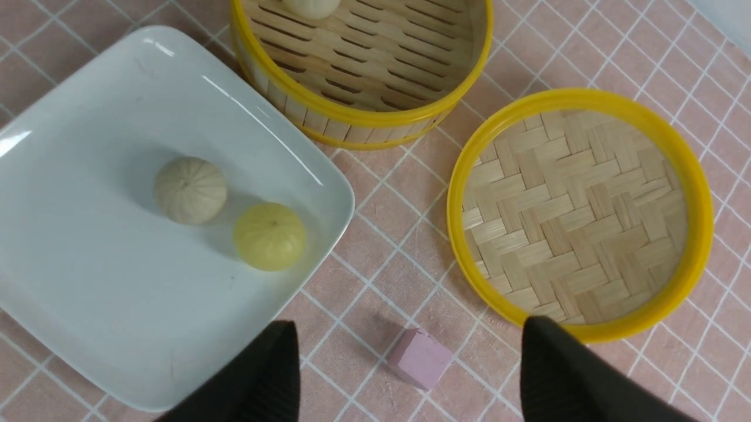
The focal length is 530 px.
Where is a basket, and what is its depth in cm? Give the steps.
Pixel: (366, 72)
Edge pixels: (246, 75), (479, 75)
Size in the image = 479 - 246 = 233 px
Real size ≈ 19.7 cm
Distance = focal length · real size / size in the image = 530 · 19.7 / 233 = 44.8 cm
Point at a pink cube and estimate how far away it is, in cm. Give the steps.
Pixel: (420, 356)
Edge pixels: (397, 344), (443, 373)
Size in the image = √((443 - 397)² + (373 - 344)²) = 54 px
Real size ≈ 4.3 cm
Distance = focal length · real size / size in the image = 530 · 4.3 / 54 = 42.2 cm
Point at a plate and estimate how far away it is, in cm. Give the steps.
Pixel: (131, 289)
Edge pixels: (38, 337), (254, 91)
Size in the image = √((254 - 38)² + (337 - 91)²) = 327 px
Real size ≈ 24.4 cm
Distance = focal length · real size / size in the image = 530 · 24.4 / 327 = 39.5 cm
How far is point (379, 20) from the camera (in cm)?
48.9
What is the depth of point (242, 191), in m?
0.441
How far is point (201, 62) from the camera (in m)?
0.448
